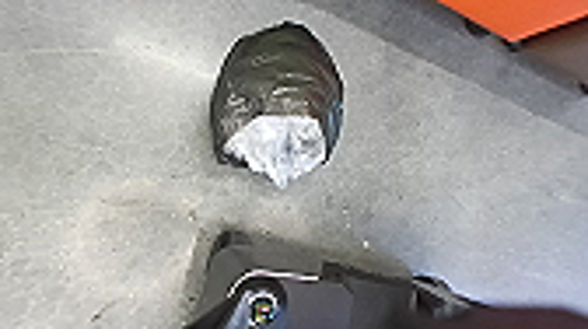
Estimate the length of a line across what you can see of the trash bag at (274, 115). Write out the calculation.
True size: about 33.7 cm
Opposite edges: (252, 171), (309, 32)
Size in pixels = sqrt((309 - 252)^2 + (171 - 32)^2) = 150 px
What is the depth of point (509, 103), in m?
1.176
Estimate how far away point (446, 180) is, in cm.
105.5
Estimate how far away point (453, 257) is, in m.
1.059
